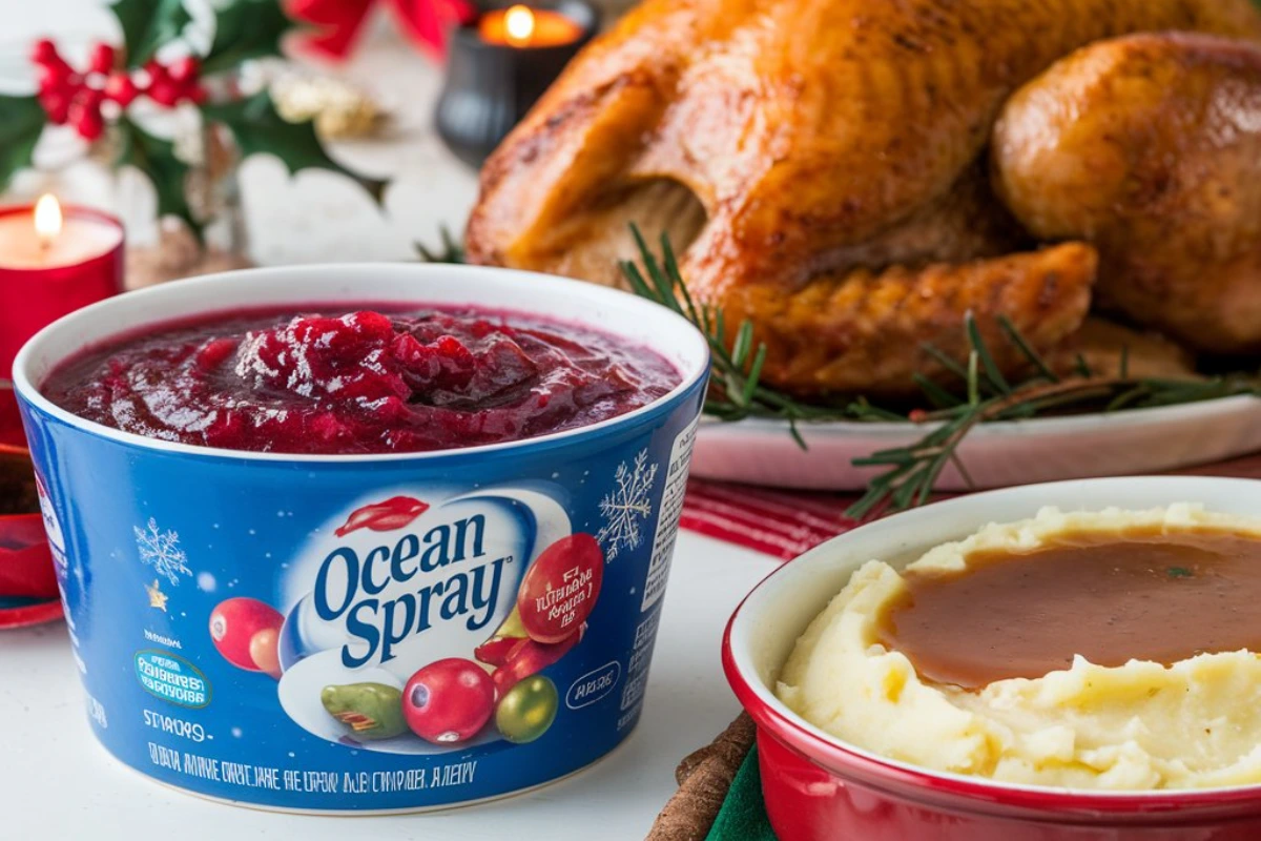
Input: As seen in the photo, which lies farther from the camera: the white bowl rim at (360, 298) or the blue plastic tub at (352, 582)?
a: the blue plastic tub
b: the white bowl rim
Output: b
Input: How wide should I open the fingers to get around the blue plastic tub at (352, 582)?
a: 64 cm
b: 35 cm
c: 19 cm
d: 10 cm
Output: d
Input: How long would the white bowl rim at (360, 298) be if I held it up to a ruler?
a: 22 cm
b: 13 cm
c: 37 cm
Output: b
